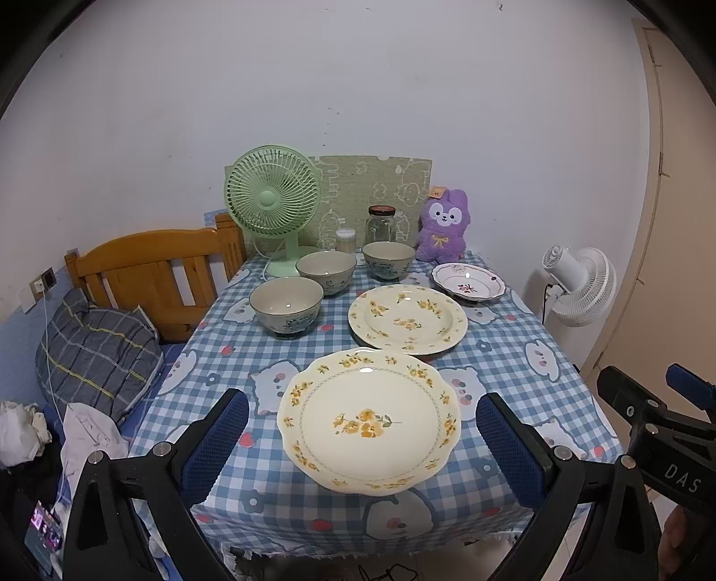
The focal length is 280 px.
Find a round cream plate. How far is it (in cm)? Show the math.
Location: (407, 319)
Edges: (350, 306), (466, 331)
Size in pixels = √((466 - 350)² + (331 - 306)²) = 119 px
Actual size ≈ 20.7 cm
Depth = focal length · actual size / size in pixels = 280 · 20.7 / 119 = 48.7 cm
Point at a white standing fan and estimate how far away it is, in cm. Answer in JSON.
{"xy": [577, 283], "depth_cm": 67.9}
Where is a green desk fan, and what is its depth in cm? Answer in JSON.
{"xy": [271, 201], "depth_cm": 51.2}
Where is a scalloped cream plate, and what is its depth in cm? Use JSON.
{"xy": [369, 420], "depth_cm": 32.1}
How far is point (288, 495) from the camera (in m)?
0.24
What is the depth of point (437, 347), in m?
0.40
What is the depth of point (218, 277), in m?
0.83
